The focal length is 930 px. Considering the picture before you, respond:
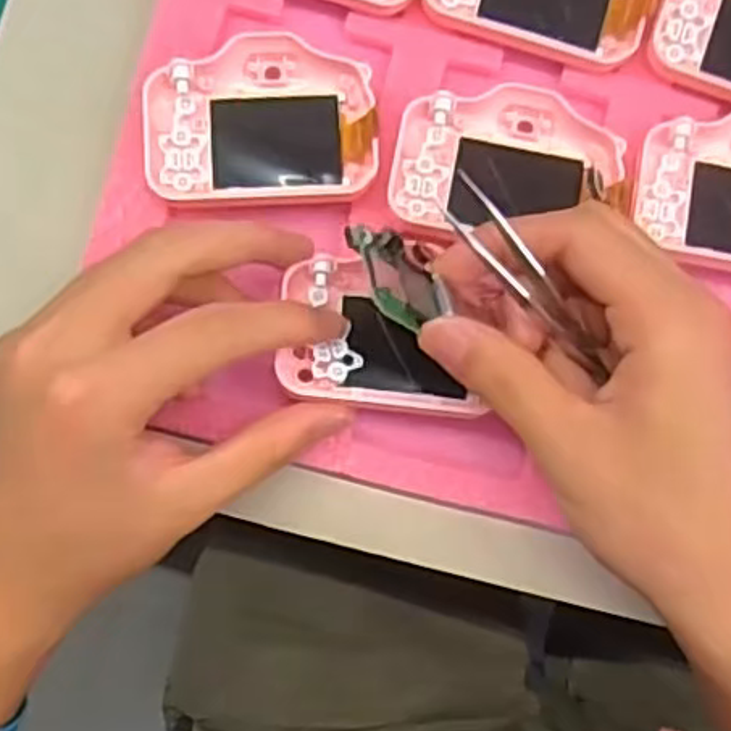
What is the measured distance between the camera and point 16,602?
0.315 metres

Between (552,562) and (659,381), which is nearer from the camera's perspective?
(659,381)

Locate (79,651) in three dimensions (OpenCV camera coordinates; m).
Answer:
(-0.310, 0.314, 1.004)

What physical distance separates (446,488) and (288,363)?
7.4 cm

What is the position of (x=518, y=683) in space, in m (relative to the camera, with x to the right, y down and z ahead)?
(0.089, 0.185, 0.522)

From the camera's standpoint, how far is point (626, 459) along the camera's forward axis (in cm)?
27.9

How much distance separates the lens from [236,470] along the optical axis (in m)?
0.319

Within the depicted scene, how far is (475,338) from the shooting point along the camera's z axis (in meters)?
0.297

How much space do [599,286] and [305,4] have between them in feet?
0.558

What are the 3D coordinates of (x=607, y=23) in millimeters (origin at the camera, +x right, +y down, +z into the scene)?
(93, -129, 369)

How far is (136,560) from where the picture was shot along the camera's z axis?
0.316 meters

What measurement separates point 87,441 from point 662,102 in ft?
0.813

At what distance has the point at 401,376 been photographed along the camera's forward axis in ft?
1.106

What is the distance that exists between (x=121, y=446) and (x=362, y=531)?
11.0 centimetres

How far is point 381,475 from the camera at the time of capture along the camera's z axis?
13.55 inches

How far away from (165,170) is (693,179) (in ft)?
0.647

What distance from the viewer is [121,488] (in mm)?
298

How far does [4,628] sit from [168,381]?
0.105m

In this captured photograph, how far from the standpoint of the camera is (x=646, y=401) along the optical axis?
277 mm
